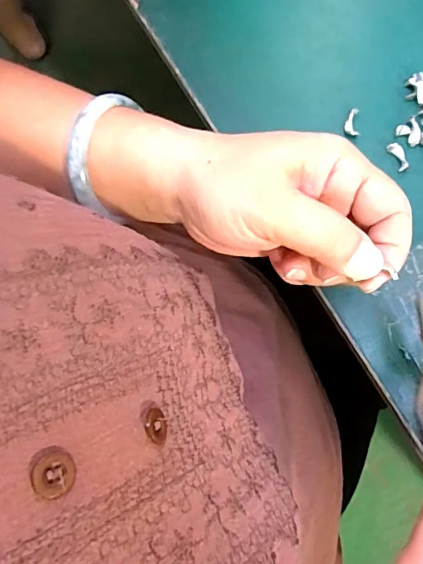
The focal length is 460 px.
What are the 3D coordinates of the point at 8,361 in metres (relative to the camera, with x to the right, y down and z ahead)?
(-0.062, 0.024, 0.152)

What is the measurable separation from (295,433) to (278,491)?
0.09 meters

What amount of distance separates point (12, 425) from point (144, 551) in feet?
0.19

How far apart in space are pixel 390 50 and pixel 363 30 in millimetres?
23

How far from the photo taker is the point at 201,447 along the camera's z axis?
189mm

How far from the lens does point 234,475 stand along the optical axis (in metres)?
0.19

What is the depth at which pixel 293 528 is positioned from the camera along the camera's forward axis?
0.20 meters

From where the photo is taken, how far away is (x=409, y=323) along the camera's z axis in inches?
10.21

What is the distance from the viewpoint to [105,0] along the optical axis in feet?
3.83

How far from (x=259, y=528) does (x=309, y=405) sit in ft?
0.51

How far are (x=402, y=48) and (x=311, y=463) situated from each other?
0.28 m

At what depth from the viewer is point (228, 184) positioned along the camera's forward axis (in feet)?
0.62

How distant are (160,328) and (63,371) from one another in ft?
0.14

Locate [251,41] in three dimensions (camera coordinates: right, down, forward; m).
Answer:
(0.029, -0.165, 0.303)

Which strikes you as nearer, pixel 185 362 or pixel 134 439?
pixel 134 439

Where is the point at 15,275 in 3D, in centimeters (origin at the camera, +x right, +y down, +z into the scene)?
(-6.5, -0.3, 16.4)

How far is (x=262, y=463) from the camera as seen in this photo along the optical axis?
8.24 inches

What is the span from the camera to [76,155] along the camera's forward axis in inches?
8.90

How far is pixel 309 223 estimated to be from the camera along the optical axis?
0.18 metres
